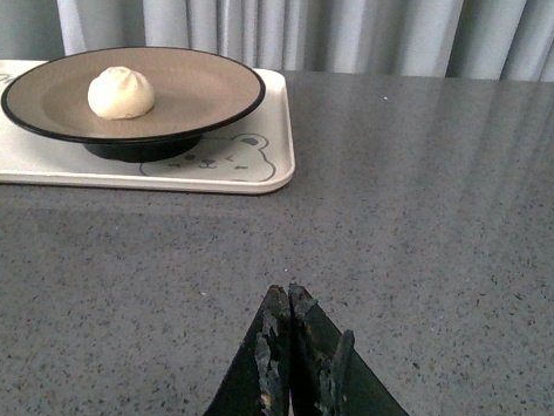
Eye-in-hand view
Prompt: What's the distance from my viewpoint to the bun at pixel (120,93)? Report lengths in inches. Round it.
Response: 16 inches

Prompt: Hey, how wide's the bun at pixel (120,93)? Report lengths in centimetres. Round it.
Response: 6 centimetres

